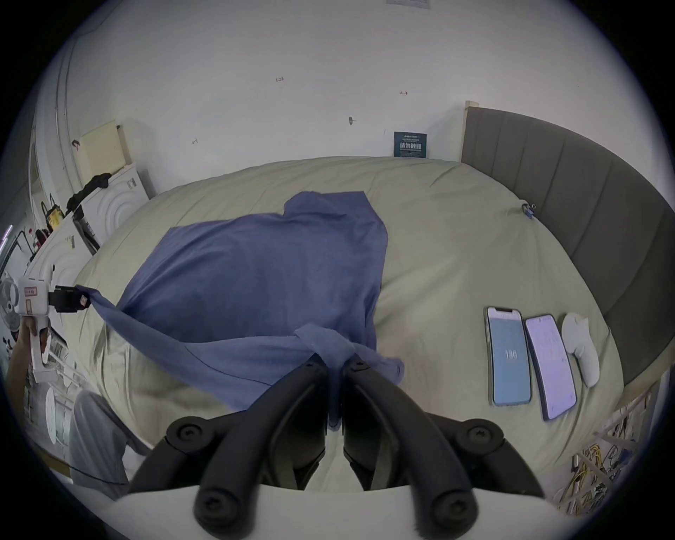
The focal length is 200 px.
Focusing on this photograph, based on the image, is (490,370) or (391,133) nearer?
(490,370)

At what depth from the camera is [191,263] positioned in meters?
0.36

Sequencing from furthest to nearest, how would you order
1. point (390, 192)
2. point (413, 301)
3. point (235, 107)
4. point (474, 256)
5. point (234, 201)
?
point (235, 107) → point (234, 201) → point (390, 192) → point (474, 256) → point (413, 301)

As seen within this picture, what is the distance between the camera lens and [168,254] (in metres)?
0.41

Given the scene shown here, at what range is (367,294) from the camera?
0.920ft

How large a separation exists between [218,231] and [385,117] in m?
0.94

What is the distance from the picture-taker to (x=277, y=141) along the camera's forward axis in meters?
0.92

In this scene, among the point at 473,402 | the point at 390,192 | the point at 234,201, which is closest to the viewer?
the point at 473,402

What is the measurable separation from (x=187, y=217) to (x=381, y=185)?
67.5 centimetres

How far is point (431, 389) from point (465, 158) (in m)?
1.01

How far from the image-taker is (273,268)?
1.122ft

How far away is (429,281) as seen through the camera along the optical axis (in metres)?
0.29

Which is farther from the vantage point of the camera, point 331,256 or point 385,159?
point 385,159

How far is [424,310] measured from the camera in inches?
10.19

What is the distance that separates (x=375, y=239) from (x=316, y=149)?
0.87 metres

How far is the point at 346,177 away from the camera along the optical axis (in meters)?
0.62

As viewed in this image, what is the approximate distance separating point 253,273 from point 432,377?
1.062 ft

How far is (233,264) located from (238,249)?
0.04 metres

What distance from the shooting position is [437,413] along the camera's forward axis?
167 millimetres

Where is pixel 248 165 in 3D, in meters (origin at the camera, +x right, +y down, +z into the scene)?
(-0.545, -0.635, 1.025)

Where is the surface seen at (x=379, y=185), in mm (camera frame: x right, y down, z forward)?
(124, -251, 550)

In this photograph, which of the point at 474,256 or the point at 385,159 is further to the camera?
the point at 385,159

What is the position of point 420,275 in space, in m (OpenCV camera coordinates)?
(0.131, 0.008, 0.299)
